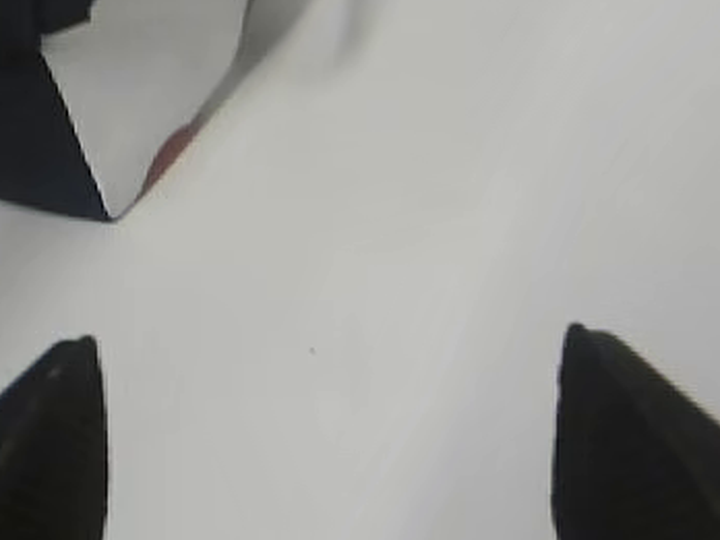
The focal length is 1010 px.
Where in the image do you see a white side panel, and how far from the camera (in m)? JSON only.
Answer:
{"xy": [160, 79], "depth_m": 0.418}

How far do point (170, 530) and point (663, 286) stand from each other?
0.695 feet

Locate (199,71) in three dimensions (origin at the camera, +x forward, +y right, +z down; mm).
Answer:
(439, -70, -87)

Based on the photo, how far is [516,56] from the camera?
474 millimetres

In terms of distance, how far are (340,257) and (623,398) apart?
1.082 feet

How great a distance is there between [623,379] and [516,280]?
31.4 centimetres

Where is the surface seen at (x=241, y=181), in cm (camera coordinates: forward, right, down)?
(45.2, -5.3, -4.0)

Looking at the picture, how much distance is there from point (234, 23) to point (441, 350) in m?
0.17

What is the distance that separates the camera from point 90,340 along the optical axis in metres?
0.12

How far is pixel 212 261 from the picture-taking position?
433 millimetres

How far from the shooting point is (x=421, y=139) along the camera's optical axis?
45.5cm

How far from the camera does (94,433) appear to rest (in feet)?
0.38

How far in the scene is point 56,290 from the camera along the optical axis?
1.416ft

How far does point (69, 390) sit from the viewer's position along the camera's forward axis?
10.4cm

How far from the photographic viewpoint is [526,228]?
0.43 metres
